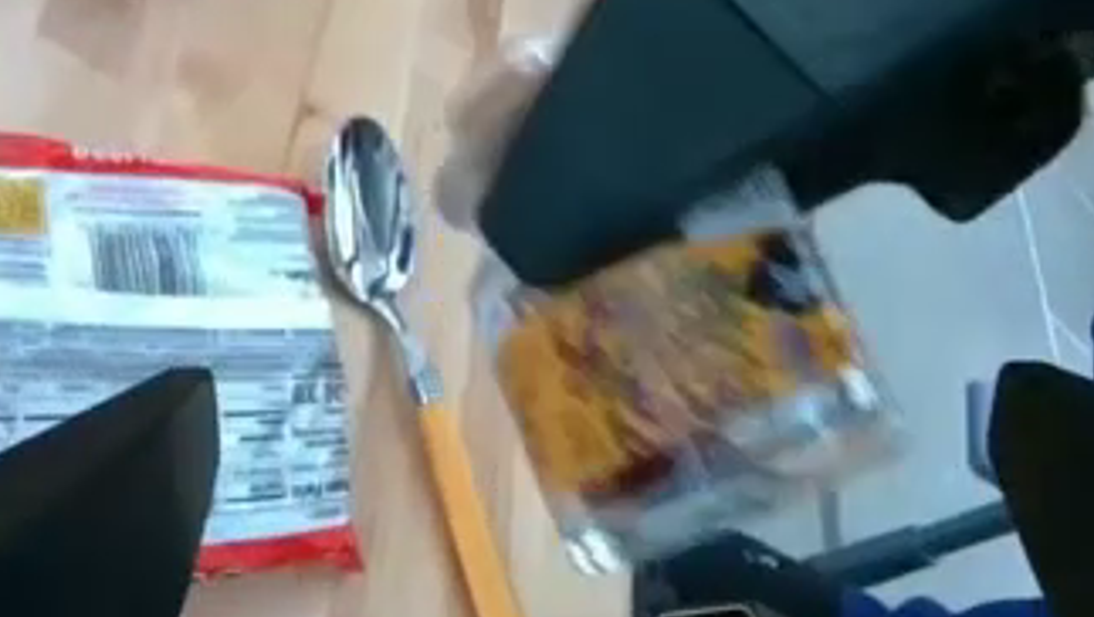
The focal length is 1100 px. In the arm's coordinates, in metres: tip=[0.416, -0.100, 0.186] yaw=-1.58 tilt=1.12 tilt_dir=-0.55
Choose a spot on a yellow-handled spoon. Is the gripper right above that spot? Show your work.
Yellow-handled spoon: at (367, 171)
Where the gripper would land: (559, 423)
Offset right in the image ≈ 0.110 m (measured parallel to the ground, though from here the point appears left of the landing spot)
Offset up in the image ≈ 0.161 m
Image right, in the arm's axes = (cos(yaw), sin(yaw)) = (cos(-1.58), sin(-1.58)) = (-0.009, -1.000)
Image up, in the arm's axes = (-sin(yaw), cos(yaw)) = (1.000, -0.009)
Move = offset right × image right + offset up × image up = 0.110 × (-0.009, -1.000) + 0.161 × (1.000, -0.009) = (0.160, -0.111) m
New position = tip + move = (0.416, -0.100) + (0.160, -0.111) = (0.576, -0.211) m
Distance to move = √(0.160² + (-0.111)²) = 0.195 m
Lined up (within 0.02 m)? 0.195 ≥ 0.02, so no
